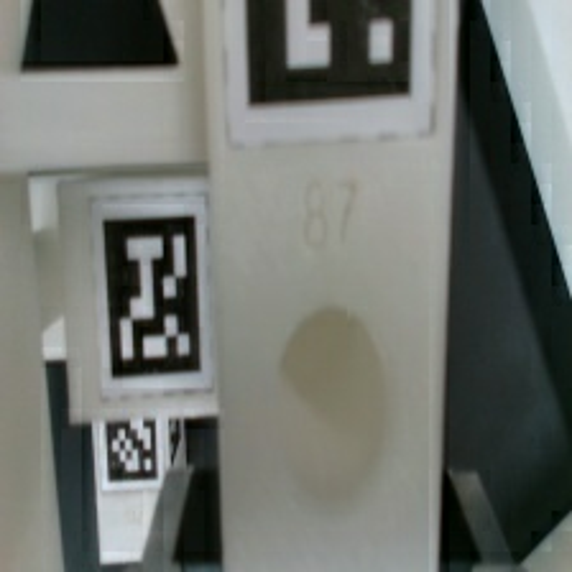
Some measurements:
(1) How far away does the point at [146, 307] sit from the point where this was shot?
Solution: The point at [146, 307] sits about 8.9 centimeters away.
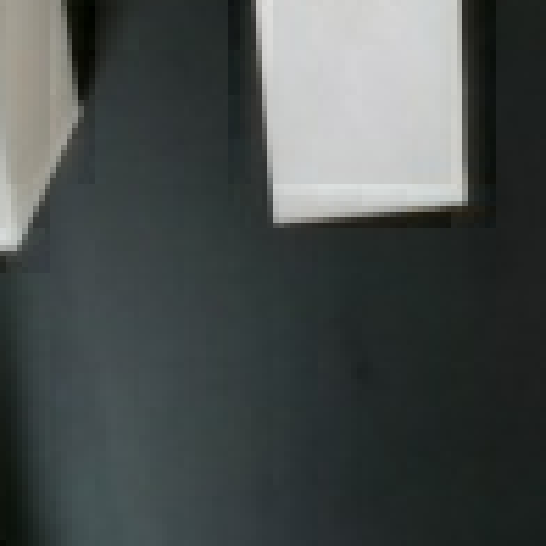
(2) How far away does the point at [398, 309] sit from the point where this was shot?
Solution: The point at [398, 309] sits about 17.4 centimeters away.
